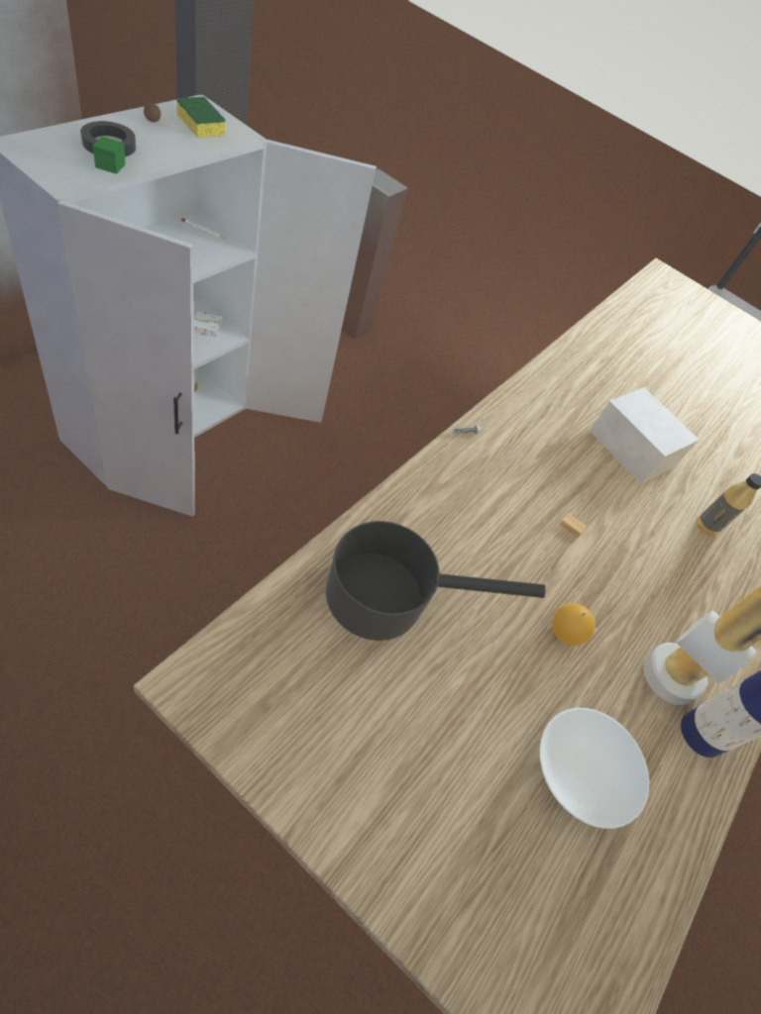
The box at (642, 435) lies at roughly 136 cm from the camera.
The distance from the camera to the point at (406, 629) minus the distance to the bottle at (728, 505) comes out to -23 cm.
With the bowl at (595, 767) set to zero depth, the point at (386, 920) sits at -17 cm.
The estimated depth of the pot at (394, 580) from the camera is 112 cm.
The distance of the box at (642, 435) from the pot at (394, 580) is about 63 cm.
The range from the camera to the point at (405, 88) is 436 cm.
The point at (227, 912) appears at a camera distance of 149 cm.
